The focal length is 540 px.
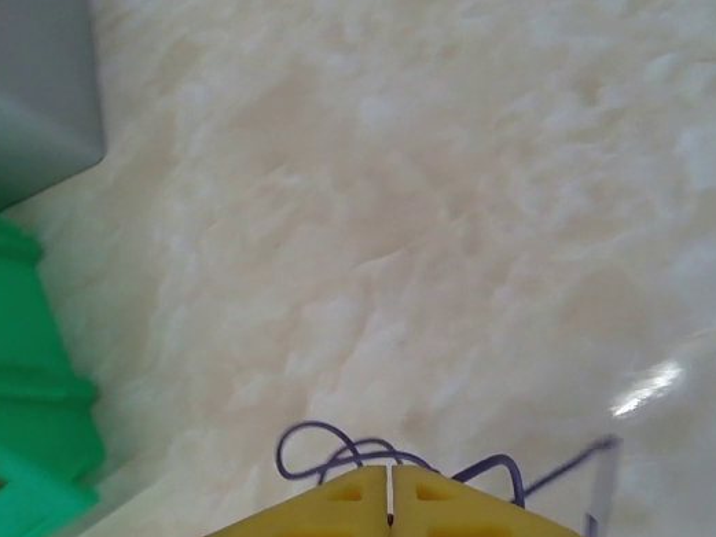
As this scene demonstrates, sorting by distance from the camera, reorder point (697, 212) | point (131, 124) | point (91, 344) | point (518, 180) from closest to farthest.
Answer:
1. point (697, 212)
2. point (518, 180)
3. point (91, 344)
4. point (131, 124)

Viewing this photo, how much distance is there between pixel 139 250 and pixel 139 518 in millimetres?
125

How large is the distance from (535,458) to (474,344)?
4.6cm

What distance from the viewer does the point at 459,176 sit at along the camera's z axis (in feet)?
0.73

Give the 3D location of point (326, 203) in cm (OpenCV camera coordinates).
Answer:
(-1.4, -2.9, 24.3)

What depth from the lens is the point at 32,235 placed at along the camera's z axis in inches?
11.91

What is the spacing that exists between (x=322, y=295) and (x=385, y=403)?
53 mm

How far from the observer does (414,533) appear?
0.07 m

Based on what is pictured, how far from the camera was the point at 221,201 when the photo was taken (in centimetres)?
26.4

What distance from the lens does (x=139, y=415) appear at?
248 mm

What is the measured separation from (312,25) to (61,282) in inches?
7.26

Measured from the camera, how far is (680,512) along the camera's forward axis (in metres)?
0.17

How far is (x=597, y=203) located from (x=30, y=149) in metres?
0.27

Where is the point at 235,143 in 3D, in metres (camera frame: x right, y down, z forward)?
(-0.060, -0.061, 0.270)

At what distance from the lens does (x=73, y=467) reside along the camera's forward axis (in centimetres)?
22.2

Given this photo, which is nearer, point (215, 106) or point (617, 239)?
point (617, 239)

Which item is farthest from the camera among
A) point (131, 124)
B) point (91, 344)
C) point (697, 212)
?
point (131, 124)

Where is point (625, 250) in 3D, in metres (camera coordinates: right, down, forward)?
(0.098, -0.007, 0.193)

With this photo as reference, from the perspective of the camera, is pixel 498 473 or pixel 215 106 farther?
pixel 215 106

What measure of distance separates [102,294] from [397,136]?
166mm

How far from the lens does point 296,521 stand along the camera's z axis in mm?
70

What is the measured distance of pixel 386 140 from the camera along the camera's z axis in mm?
241

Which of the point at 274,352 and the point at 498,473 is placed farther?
the point at 274,352
